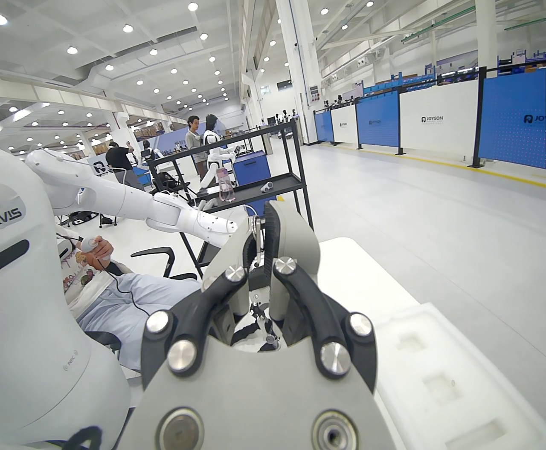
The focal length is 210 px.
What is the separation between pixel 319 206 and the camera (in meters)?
2.532

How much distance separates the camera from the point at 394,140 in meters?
3.786

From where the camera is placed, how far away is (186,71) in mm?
5892

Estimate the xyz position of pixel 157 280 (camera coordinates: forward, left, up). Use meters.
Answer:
(0.925, 0.500, -0.307)

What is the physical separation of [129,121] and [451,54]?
8.271 metres

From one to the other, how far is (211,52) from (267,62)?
1.629 meters

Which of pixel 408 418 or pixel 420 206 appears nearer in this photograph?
pixel 408 418

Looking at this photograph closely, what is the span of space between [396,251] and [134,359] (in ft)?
5.590

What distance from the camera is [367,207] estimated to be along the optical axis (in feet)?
7.278

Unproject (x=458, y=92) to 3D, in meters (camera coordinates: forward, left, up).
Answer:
(2.491, -2.612, 1.635)

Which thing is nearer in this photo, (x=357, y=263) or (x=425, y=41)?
(x=357, y=263)

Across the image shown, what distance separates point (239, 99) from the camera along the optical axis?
6347 mm

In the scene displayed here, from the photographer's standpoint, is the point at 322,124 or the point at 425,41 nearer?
the point at 425,41

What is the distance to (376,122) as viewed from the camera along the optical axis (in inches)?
160.20

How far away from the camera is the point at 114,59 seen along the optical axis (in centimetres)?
442.7

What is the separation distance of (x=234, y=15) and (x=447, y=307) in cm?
620.5

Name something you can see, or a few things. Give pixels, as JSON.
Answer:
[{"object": "key", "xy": [255, 232]}]

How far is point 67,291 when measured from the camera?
2.259 ft
